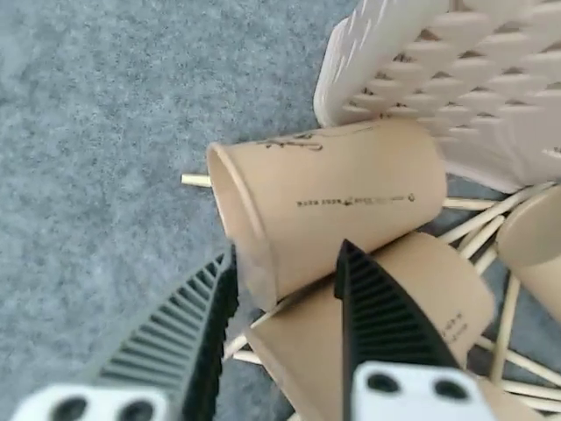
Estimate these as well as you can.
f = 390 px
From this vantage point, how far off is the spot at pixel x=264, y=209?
133 mm.

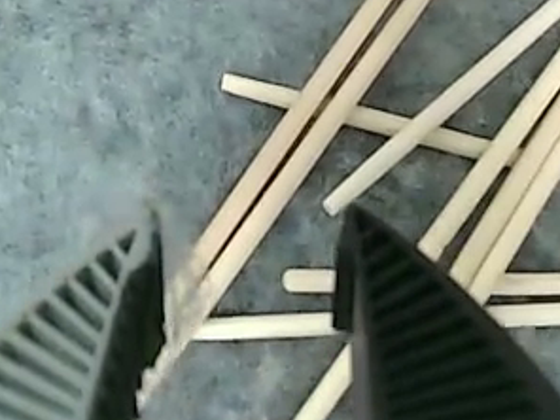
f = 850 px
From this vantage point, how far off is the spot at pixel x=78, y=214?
204 mm.

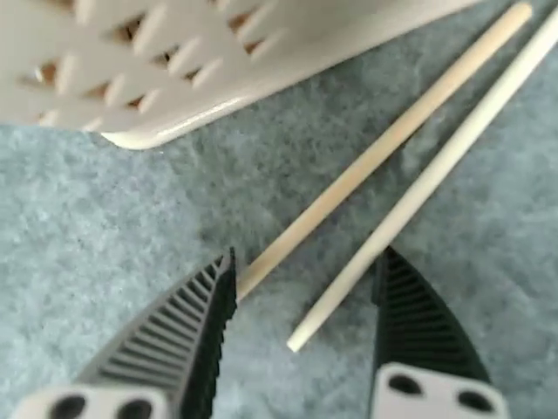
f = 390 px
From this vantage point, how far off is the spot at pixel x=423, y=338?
88 mm.

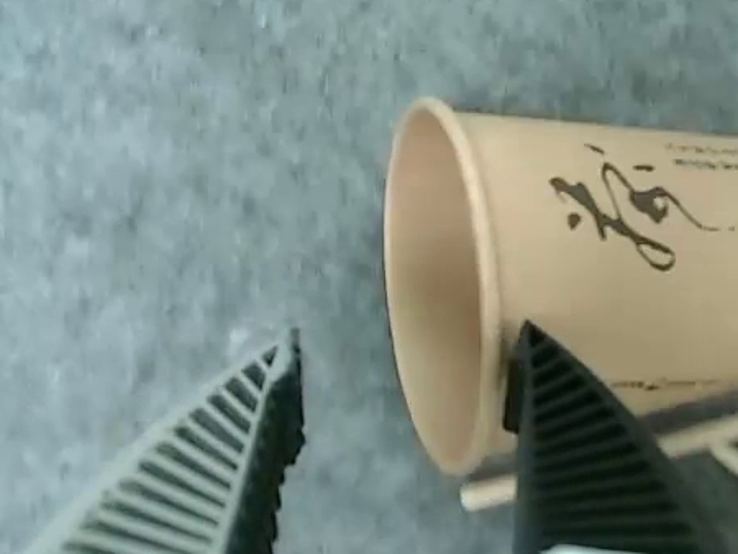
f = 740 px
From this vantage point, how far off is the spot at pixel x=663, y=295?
144 mm.

